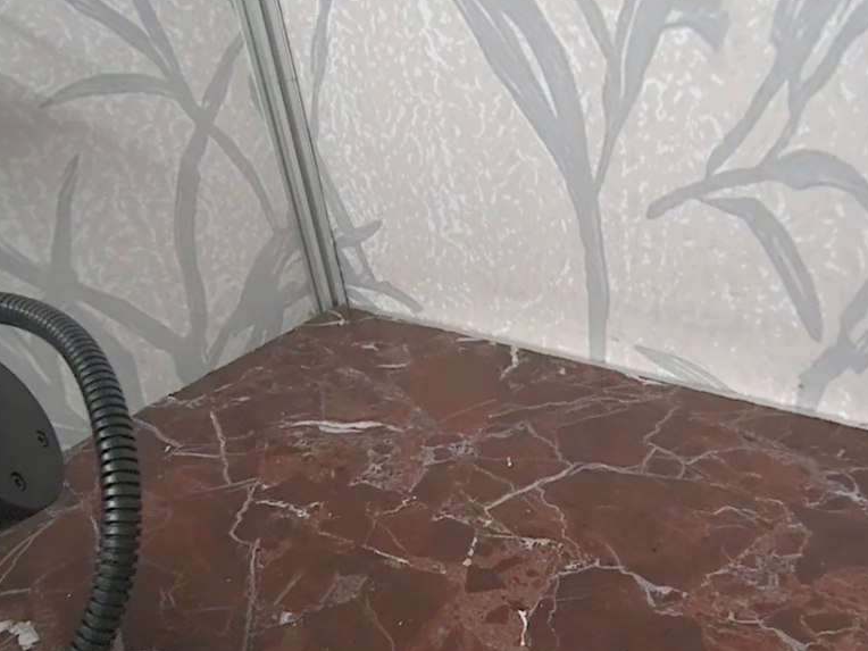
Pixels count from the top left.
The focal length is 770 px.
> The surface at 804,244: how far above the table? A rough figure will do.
4 inches
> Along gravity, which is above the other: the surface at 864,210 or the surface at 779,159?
the surface at 779,159
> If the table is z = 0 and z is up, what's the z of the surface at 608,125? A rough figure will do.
7 inches
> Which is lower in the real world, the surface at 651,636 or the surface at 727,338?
the surface at 651,636
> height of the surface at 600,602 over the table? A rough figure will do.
0 inches
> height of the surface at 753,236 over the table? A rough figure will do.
4 inches
